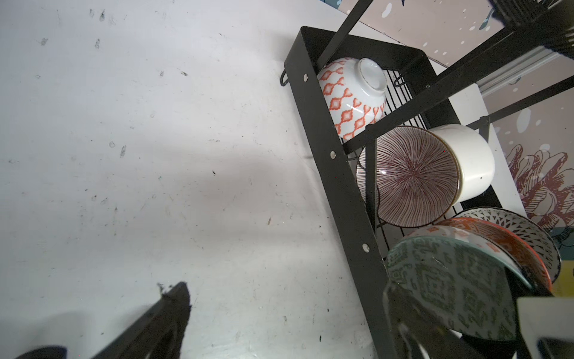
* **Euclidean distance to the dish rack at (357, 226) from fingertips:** 5.2 inches
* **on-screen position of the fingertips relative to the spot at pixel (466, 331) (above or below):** above
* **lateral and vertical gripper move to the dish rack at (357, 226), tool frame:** right 2.9 inches and down 1.8 inches
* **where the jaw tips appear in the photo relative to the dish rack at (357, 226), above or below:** below
